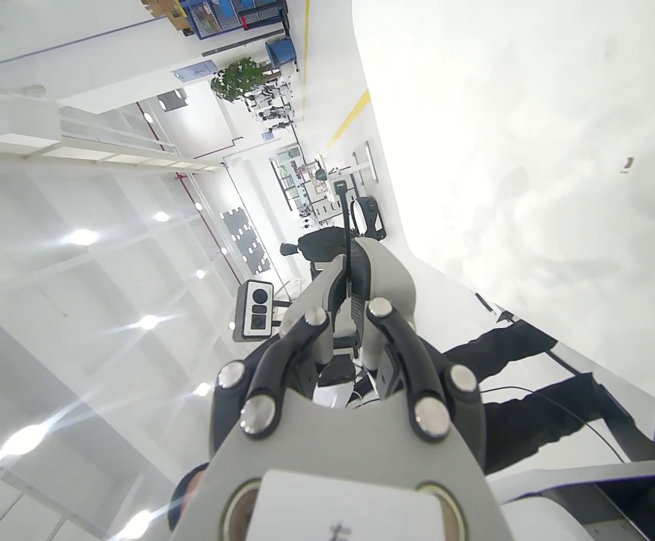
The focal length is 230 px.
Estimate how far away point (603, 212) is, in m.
0.191
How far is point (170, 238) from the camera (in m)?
4.888
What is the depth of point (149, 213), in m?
4.728
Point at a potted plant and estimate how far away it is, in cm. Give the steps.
Location: (244, 74)
Edge pixels: (215, 93), (259, 66)
Size in the image = sqrt((259 - 215)**2 + (93 - 66)**2) = 52 px
True size ~ 101.5 cm
Distance from the camera = focal length * true size / size in the image = 230 * 101.5 / 52 = 448.9 cm
